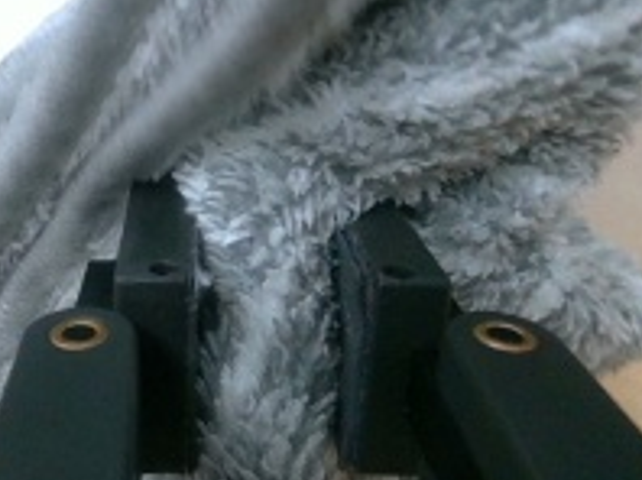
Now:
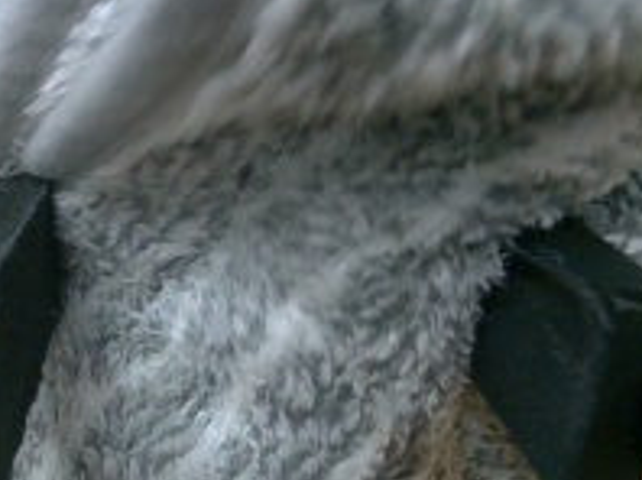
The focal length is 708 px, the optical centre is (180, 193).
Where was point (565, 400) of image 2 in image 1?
on the gripper
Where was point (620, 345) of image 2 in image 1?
on the gripper
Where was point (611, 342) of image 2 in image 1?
on the gripper
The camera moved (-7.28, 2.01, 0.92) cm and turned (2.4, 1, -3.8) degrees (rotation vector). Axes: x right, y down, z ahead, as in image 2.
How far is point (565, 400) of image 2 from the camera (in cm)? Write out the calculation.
Match in image 1: it moves with the camera, so can't triangulate
Depth ≈ 7.2 cm
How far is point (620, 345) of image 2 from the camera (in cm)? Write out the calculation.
Match in image 1: it moves with the camera, so can't triangulate
Depth ≈ 6.7 cm
